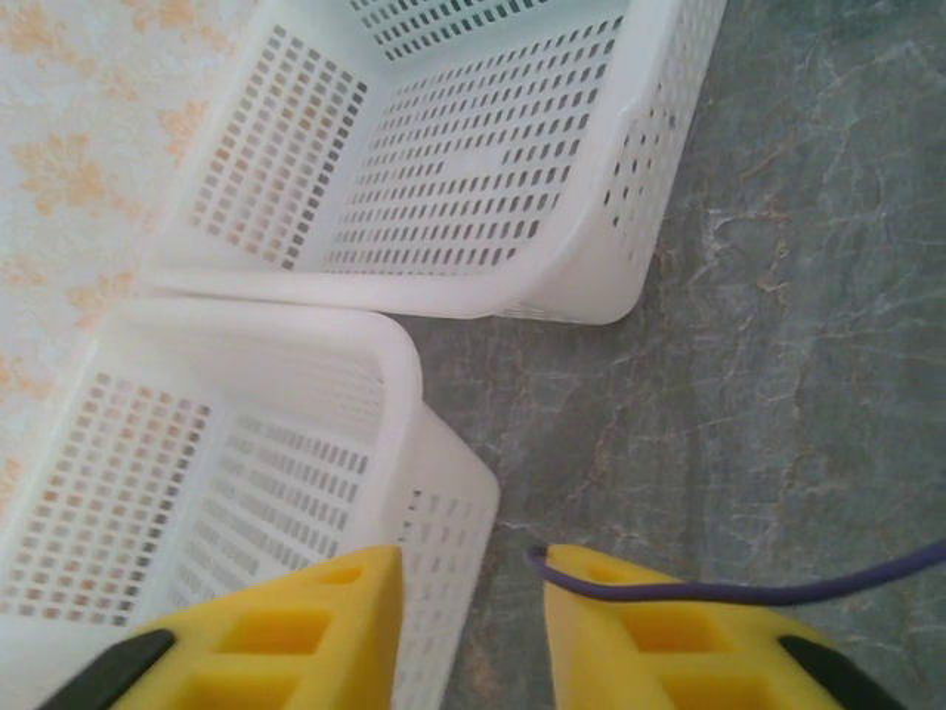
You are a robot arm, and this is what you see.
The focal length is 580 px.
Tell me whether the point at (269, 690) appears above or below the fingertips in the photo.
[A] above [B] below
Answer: B
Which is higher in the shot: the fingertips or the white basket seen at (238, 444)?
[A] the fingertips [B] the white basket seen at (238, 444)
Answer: B
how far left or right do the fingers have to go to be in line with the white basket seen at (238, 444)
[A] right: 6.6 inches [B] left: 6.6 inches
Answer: B
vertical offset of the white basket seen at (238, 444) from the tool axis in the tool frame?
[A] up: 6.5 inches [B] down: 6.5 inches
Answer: B
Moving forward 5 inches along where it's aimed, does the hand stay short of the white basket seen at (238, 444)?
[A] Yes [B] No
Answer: A
